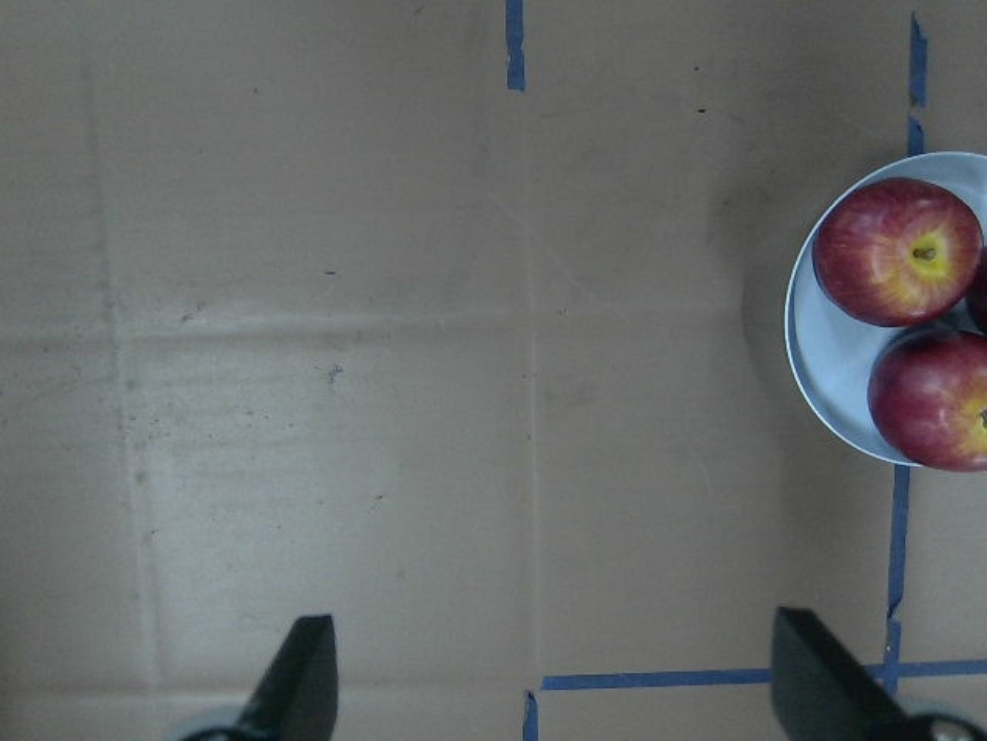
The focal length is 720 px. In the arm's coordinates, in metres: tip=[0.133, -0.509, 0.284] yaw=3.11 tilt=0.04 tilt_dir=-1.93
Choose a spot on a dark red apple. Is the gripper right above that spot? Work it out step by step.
Dark red apple: at (927, 389)
Going straight down, the gripper lands at: (514, 435)
Error right in the picture ≈ 0.220 m
Error up in the picture ≈ 0.028 m
Picture right, in the arm's axes = (cos(yaw), sin(yaw)) = (cos(3.11), sin(3.11)) = (-1.000, 0.032)
Picture up, in the arm's axes = (-sin(yaw), cos(yaw)) = (-0.032, -1.000)
Move = error right × picture right + error up × picture up = 0.220 × (-1.000, 0.032) + 0.028 × (-0.032, -1.000) = (-0.221, -0.021) m
Goal = tip + move = (0.133, -0.509) + (-0.221, -0.021) = (-0.088, -0.530) m
Length of the move = √((-0.221)² + (-0.021)²) = 0.222 m
Lined up (within 0.02 m)? 0.222 ≥ 0.02, so no
